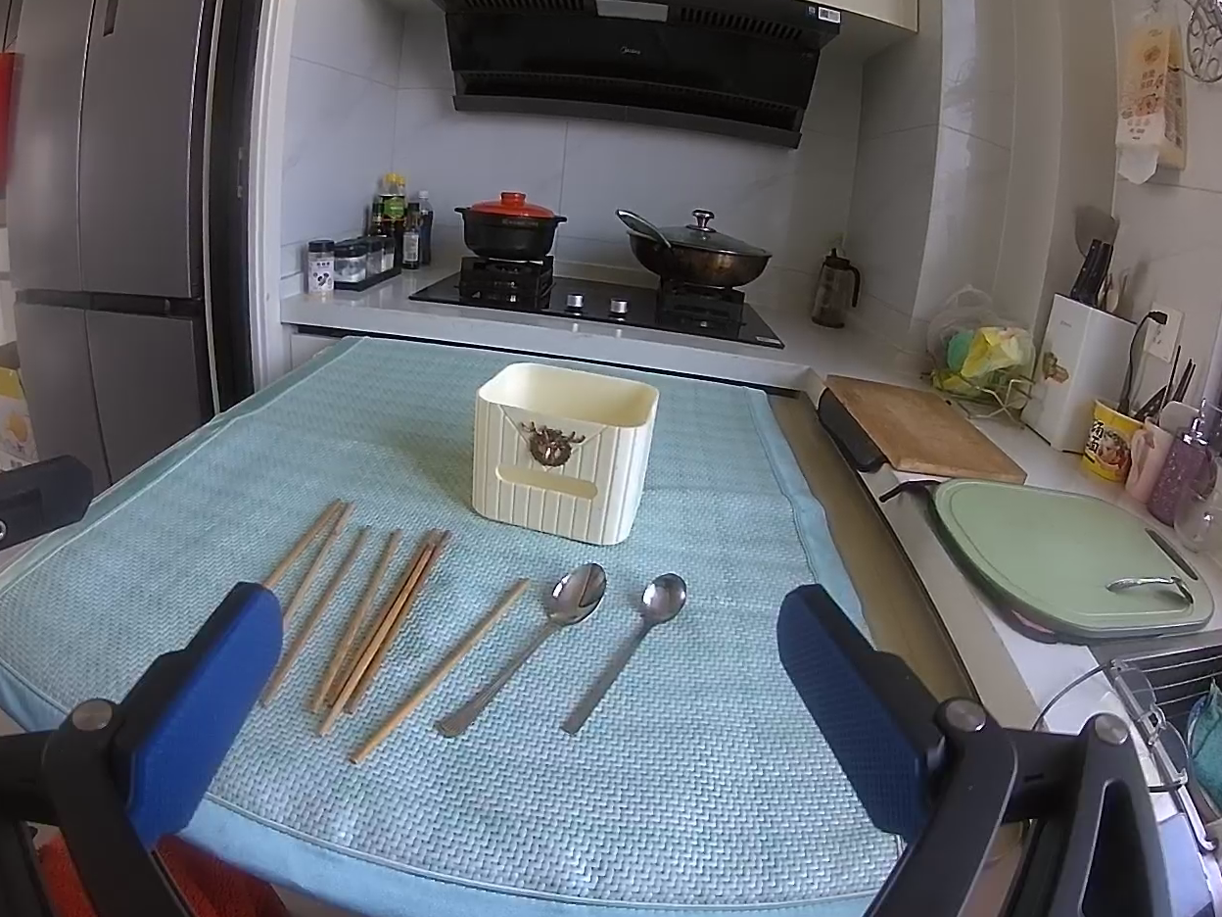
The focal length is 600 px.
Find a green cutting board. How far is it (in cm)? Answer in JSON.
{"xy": [996, 527], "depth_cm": 46.0}
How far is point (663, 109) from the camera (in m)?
1.313
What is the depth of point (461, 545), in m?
0.539
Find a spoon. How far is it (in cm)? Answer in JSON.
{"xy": [577, 594], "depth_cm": 46.4}
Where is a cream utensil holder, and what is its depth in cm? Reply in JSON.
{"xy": [561, 457], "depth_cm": 53.5}
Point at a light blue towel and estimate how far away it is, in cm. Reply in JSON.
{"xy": [696, 828], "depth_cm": 27.9}
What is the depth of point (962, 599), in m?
0.399
